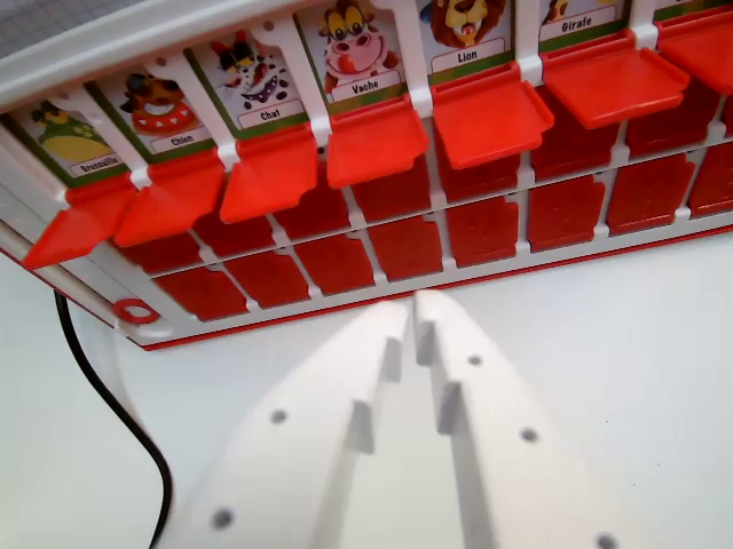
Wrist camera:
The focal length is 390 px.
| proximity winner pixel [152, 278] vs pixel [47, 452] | pixel [152, 278] |
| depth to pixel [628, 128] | 5.1in |
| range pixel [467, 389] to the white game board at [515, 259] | 4.7in |
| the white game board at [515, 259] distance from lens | 6.9in |
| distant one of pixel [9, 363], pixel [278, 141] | pixel [9, 363] |
